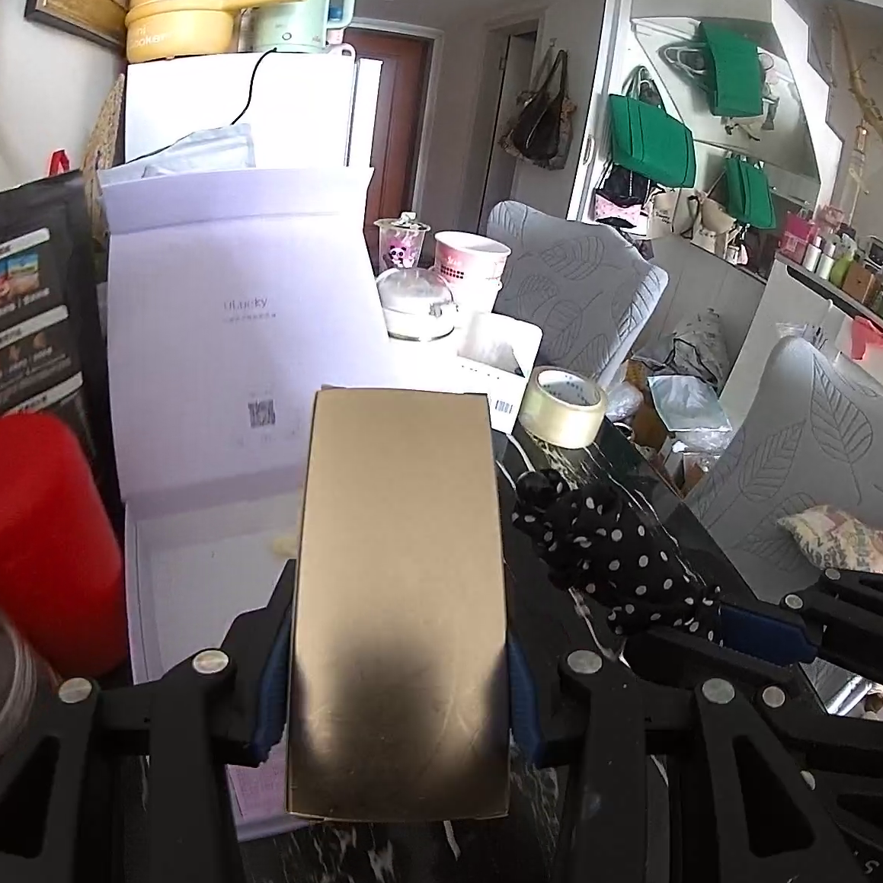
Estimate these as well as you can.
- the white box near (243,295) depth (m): 0.340
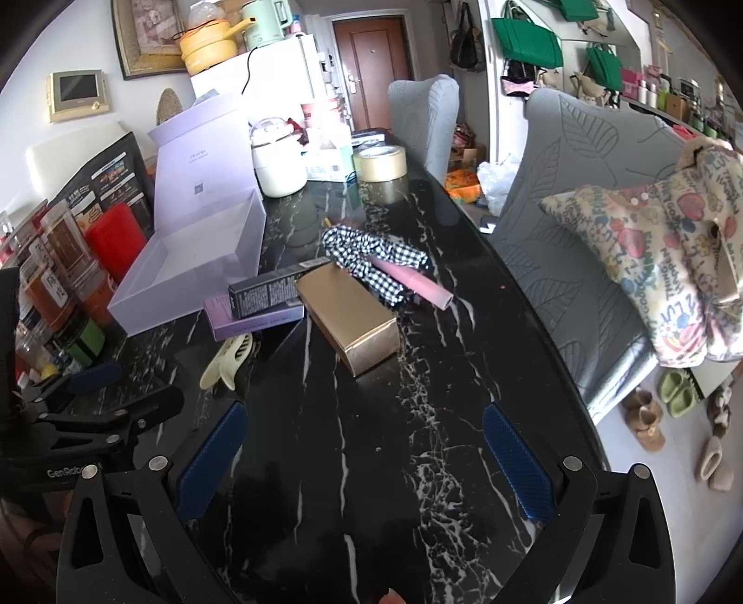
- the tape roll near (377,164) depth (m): 0.474
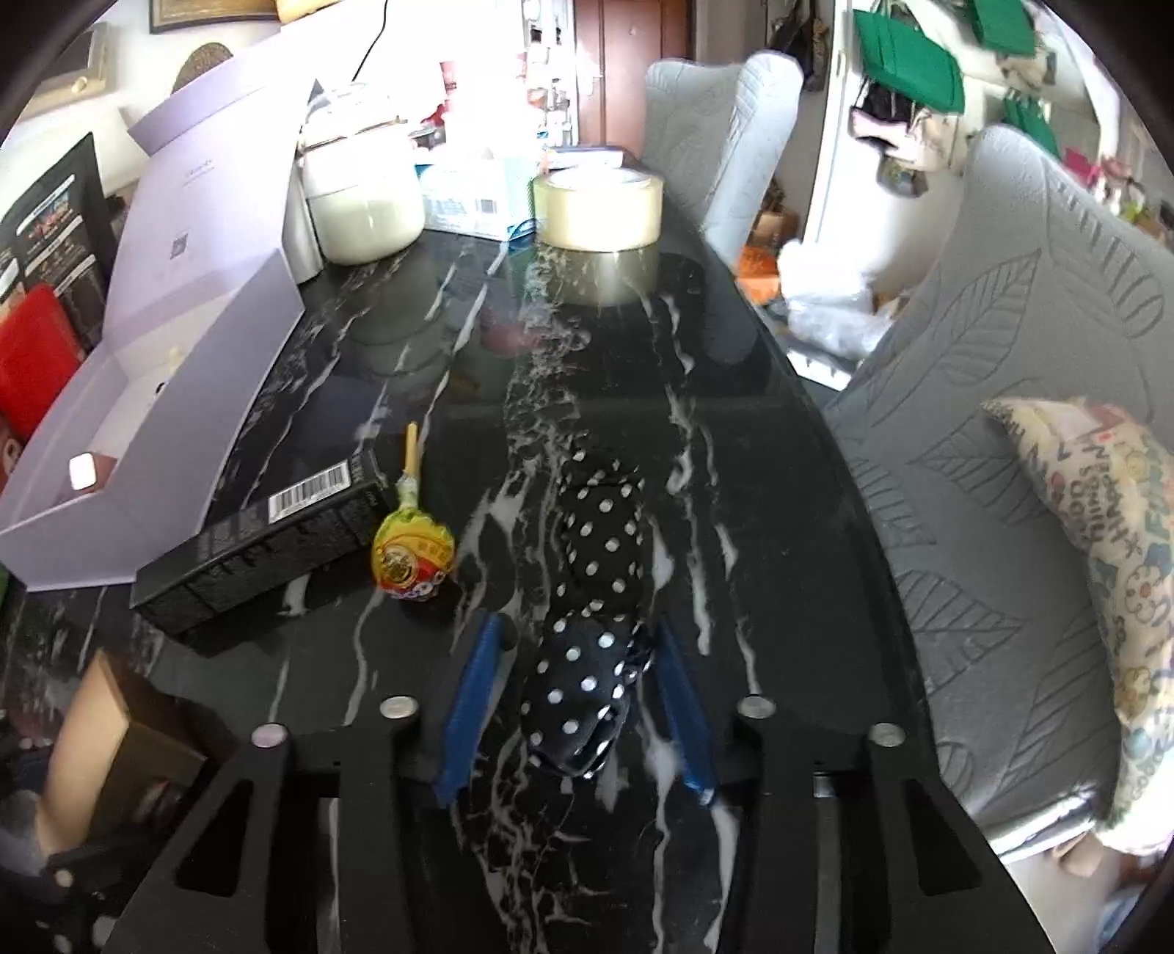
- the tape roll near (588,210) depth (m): 0.278
